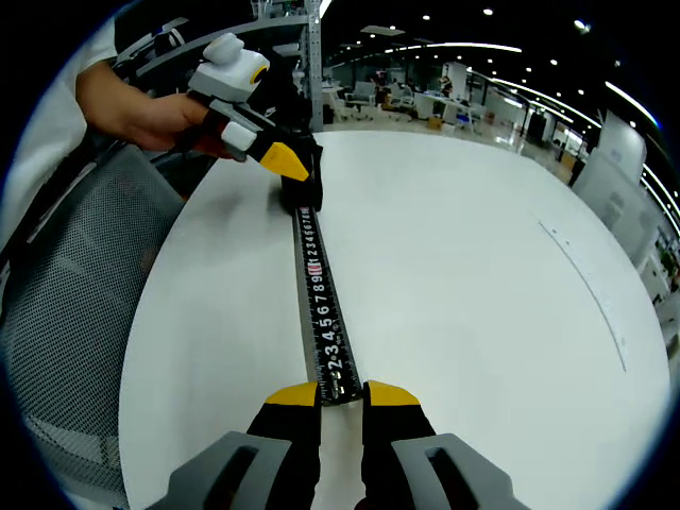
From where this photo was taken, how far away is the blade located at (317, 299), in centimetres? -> about 15.5 centimetres
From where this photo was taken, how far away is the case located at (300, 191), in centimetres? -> about 23.1 centimetres
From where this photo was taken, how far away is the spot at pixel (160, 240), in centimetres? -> about 24.8 centimetres
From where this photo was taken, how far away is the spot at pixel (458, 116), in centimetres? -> about 325.7 centimetres
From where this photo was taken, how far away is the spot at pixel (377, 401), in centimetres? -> about 8.5 centimetres
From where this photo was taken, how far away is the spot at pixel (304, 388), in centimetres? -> about 9.3 centimetres
